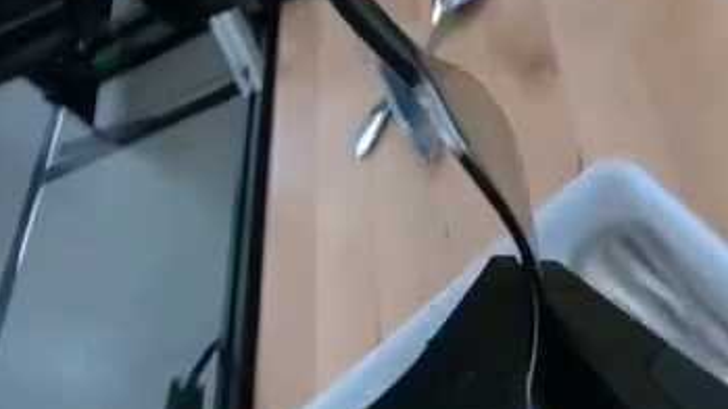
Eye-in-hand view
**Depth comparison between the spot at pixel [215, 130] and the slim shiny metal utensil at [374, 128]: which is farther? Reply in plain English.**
The spot at pixel [215, 130] is further away.

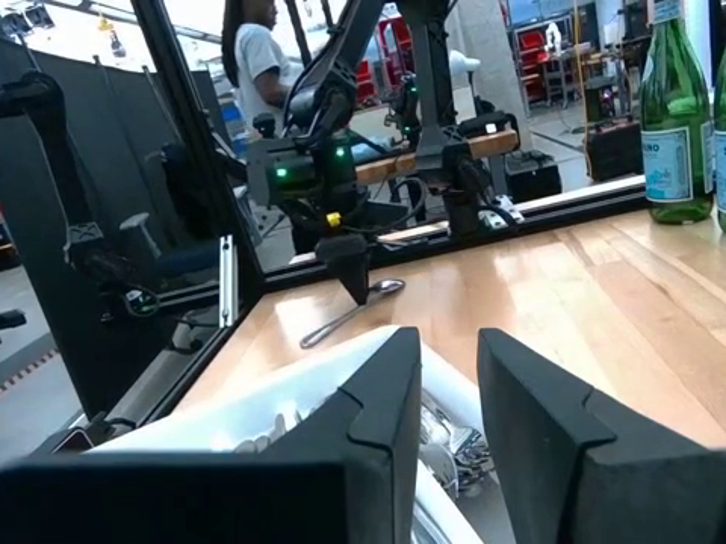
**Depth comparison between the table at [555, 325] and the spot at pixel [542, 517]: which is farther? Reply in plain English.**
The table at [555, 325] is further away.

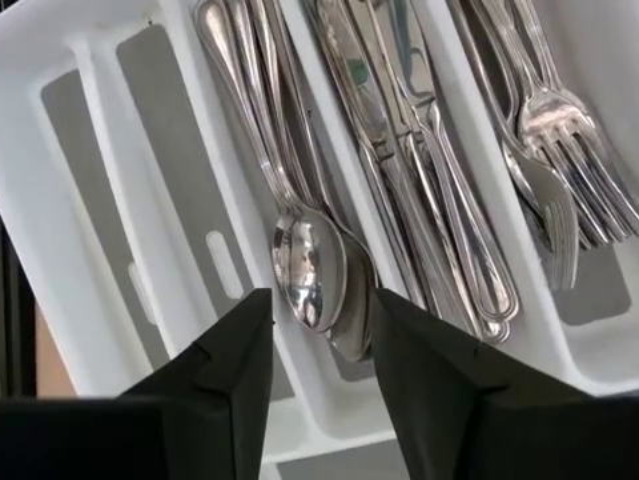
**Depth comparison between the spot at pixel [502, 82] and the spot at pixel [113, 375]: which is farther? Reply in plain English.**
The spot at pixel [113, 375] is further away.

